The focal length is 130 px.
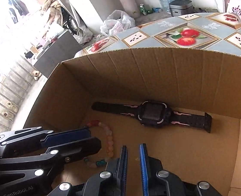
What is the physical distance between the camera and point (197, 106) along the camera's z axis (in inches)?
6.70

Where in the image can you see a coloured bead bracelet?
(109,140)

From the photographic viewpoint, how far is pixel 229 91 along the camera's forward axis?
115mm

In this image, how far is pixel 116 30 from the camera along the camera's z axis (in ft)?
4.610

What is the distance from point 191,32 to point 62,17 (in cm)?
183.1

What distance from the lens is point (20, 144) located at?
0.369 feet

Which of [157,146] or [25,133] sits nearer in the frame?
[25,133]

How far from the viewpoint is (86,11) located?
4.702ft

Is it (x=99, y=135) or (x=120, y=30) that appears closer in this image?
(x=99, y=135)

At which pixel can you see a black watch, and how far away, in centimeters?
[153, 116], 19.2 centimeters

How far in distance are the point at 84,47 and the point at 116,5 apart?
0.764m

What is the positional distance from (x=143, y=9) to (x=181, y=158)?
6.435 ft

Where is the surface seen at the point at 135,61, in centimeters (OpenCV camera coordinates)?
(1.8, -4.5, 15.8)

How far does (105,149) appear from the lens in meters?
0.212

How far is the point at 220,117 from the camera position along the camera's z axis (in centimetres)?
15.6

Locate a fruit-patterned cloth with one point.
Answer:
(186, 36)

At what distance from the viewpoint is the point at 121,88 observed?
21.9cm

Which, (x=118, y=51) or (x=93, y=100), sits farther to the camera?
(x=93, y=100)

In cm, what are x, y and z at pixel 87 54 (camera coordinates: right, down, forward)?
(-4.8, -6.4, 18.4)

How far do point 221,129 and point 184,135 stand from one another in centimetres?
6.0
